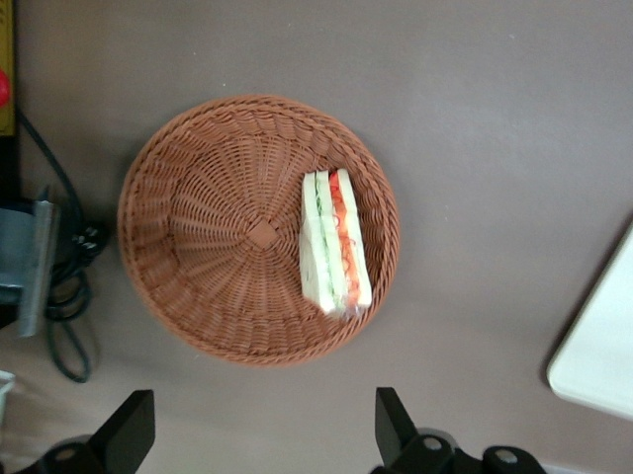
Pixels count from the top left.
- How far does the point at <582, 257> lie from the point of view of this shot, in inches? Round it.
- I'd estimate 18in.
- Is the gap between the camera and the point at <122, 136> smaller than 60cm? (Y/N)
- Y
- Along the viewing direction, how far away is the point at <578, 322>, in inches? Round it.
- It's 18in away.
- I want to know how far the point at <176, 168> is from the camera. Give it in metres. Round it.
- 0.41m, roughly.
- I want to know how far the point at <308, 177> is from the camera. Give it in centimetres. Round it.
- I'd say 40cm.
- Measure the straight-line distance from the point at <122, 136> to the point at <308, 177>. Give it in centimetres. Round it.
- 21cm or so.
